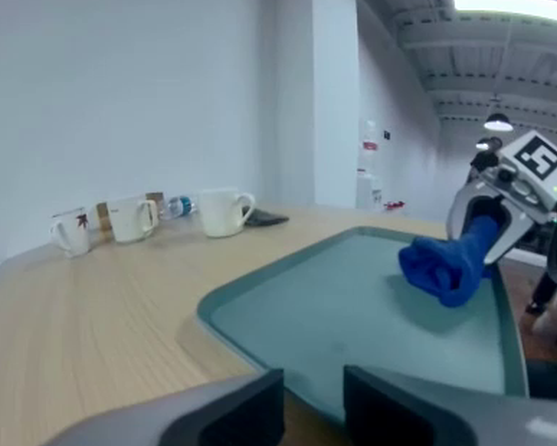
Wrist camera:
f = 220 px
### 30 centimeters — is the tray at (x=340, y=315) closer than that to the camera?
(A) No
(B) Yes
B

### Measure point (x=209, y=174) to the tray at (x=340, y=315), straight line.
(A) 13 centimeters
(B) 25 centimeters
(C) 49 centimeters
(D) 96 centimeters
D

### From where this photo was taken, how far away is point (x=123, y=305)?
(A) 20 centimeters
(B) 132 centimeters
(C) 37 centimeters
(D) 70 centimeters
A

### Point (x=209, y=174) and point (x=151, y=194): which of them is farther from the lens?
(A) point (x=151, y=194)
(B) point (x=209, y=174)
B

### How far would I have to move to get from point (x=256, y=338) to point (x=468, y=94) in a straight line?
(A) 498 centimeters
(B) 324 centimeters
A

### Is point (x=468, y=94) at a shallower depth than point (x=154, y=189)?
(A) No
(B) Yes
A

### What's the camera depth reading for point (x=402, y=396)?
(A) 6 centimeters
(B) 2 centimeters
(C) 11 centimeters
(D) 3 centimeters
A

